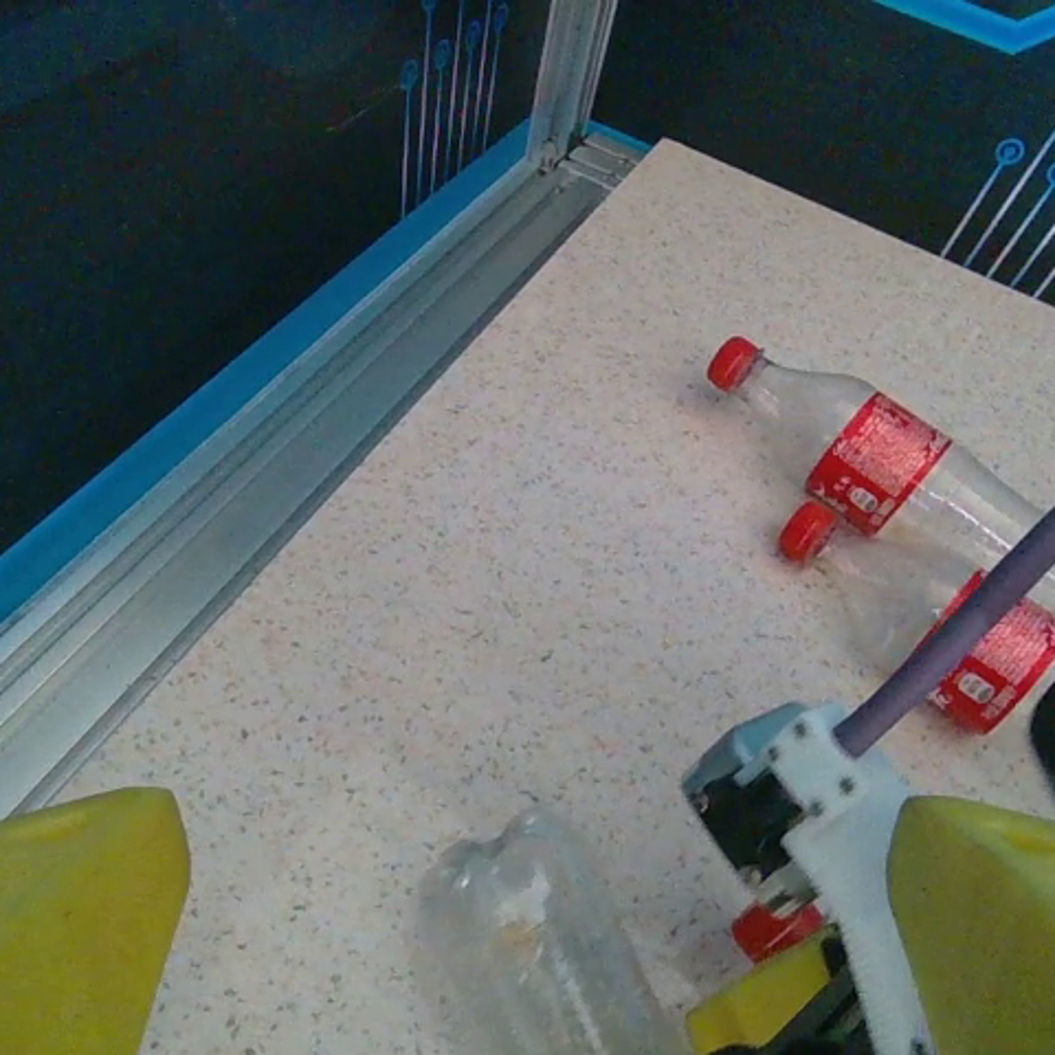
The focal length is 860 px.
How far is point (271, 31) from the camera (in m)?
0.38
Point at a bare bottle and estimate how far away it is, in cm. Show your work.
Position in the image: (535, 957)
Endpoints: (460, 1003), (619, 923)
Apparent size = sqrt((619 - 460)**2 + (1003 - 923)**2) = 178 px
Actual size ~ 6.5 cm
Depth = focal length * actual size / apparent size = 860 * 6.5 / 178 = 31.4 cm
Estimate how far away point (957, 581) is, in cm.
38.6
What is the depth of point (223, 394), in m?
0.46
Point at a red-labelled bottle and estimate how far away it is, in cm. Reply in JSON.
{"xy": [875, 451], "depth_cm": 42.3}
